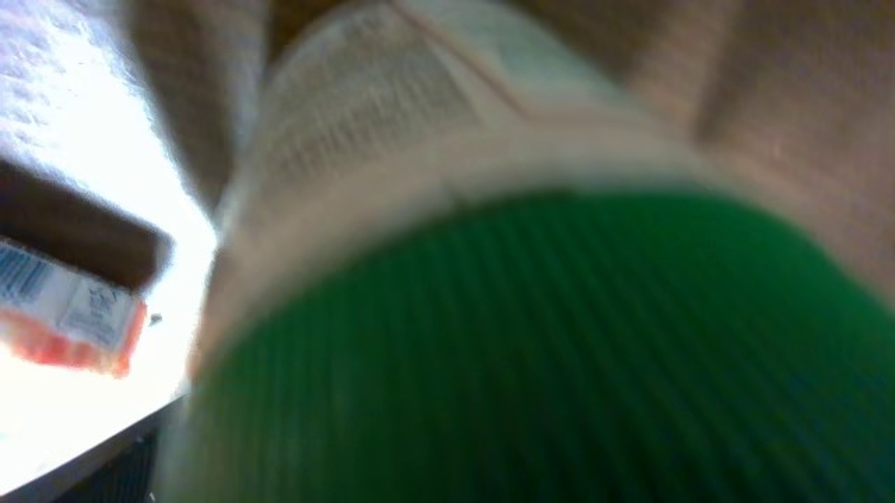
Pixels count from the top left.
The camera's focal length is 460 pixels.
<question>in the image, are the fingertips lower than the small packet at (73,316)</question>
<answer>Yep.</answer>
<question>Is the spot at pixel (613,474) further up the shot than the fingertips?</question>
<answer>Nope.</answer>
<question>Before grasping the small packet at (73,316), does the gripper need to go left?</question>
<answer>Yep.</answer>
